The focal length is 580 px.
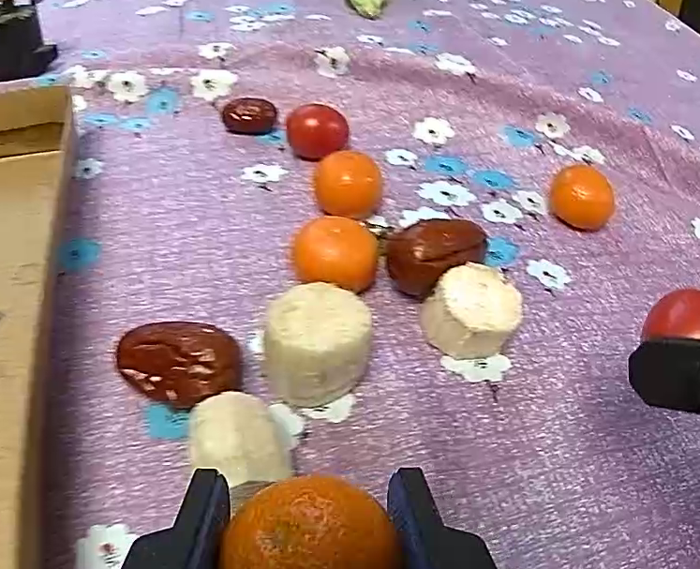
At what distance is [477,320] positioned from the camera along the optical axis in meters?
0.198

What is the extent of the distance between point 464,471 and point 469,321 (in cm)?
5.1

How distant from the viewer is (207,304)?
0.220m

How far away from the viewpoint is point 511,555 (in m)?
0.155

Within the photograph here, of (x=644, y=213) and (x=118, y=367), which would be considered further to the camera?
(x=644, y=213)

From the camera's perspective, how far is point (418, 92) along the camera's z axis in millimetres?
348

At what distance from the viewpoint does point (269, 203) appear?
26.9cm

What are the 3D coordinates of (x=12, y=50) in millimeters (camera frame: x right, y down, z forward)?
(-246, -182, 354)

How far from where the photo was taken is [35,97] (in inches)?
10.79

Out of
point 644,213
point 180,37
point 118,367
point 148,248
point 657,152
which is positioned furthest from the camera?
point 180,37

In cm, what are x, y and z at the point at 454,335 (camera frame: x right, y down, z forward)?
(3.7, 1.8, 20.2)

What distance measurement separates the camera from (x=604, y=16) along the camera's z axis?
59.1 centimetres

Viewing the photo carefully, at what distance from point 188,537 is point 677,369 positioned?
118 millimetres

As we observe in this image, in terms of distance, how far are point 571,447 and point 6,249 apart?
249 millimetres

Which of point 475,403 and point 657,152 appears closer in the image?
point 475,403

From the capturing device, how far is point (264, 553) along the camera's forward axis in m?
0.091

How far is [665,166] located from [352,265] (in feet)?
0.751

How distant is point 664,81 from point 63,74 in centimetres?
50.3

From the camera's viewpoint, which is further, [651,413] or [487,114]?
[487,114]

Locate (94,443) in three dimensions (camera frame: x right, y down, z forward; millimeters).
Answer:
(-84, 52, 172)

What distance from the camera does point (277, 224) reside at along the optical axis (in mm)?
258

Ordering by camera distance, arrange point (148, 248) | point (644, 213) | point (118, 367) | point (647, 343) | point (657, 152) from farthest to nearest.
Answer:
point (657, 152), point (644, 213), point (148, 248), point (118, 367), point (647, 343)

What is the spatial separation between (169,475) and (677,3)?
1757 millimetres
